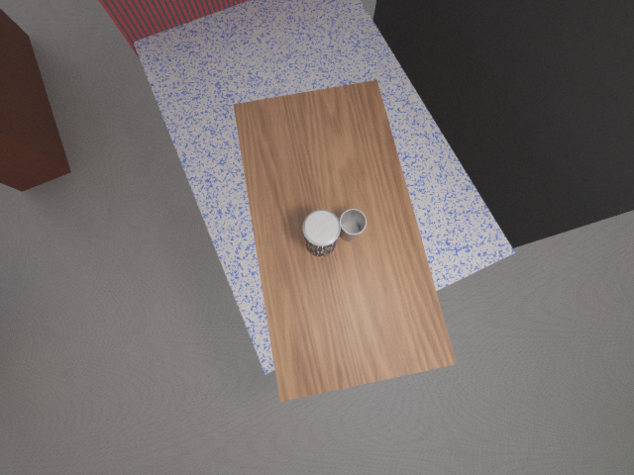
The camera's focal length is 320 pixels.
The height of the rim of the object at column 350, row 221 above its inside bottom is 7 centimetres.
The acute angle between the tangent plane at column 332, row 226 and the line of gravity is 89 degrees.
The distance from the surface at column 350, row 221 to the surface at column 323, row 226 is 14 centimetres.
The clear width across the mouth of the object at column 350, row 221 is 5 centimetres.
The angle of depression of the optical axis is 77 degrees.
